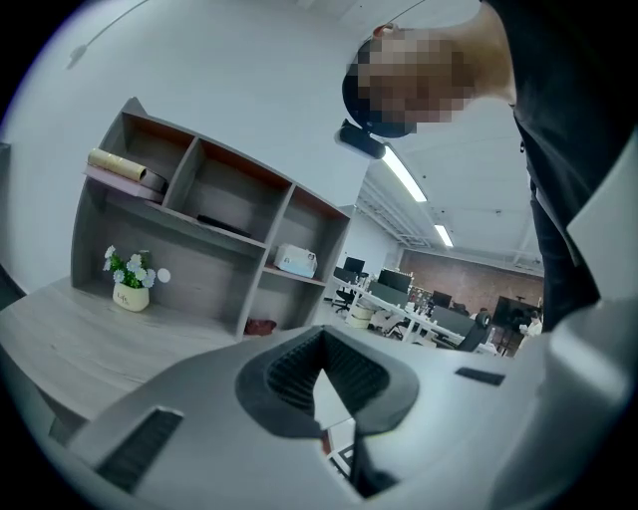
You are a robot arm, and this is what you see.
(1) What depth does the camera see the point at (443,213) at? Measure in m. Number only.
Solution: 2.66
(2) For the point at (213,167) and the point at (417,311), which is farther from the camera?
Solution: point at (417,311)
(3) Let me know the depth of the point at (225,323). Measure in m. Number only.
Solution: 0.48
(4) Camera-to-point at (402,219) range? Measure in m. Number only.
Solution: 3.57
